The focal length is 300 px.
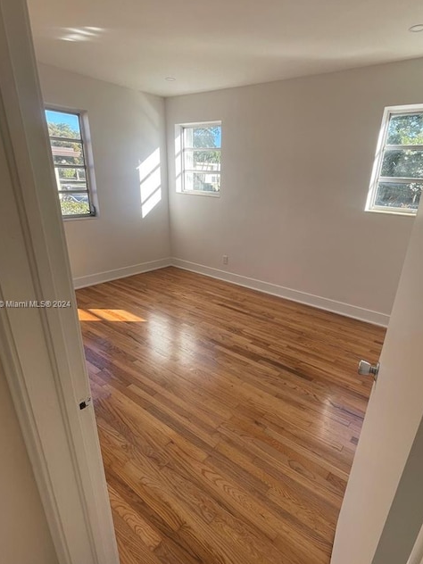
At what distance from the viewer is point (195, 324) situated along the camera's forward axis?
326 centimetres

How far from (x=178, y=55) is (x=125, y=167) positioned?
1.85 metres

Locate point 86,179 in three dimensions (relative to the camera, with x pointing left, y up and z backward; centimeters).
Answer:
(163, 132, -428)

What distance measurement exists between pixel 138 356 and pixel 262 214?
2416 mm

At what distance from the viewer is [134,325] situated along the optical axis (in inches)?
128

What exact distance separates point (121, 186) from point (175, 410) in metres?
3.48

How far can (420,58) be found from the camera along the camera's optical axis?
2.60 m

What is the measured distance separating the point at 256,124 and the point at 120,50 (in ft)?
5.25

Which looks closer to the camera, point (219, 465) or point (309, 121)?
point (219, 465)

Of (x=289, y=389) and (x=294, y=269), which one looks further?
(x=294, y=269)

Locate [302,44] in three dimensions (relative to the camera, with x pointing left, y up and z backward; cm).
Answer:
(-74, 188, -249)

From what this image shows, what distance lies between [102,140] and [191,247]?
1854 millimetres

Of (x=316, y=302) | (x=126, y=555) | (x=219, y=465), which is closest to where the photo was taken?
(x=126, y=555)

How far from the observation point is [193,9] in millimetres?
2109

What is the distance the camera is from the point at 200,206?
15.5ft

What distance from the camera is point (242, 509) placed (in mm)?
1382

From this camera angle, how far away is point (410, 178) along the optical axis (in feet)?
9.41

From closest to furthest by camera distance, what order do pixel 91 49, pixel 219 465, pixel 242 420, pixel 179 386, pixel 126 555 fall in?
pixel 126 555, pixel 219 465, pixel 242 420, pixel 179 386, pixel 91 49

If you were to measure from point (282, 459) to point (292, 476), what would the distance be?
0.11 meters

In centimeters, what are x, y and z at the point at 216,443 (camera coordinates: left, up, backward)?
(-3, -99, -175)

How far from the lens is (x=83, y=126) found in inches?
161

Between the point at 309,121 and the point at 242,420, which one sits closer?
the point at 242,420

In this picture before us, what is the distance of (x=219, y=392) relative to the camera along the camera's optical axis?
220 cm
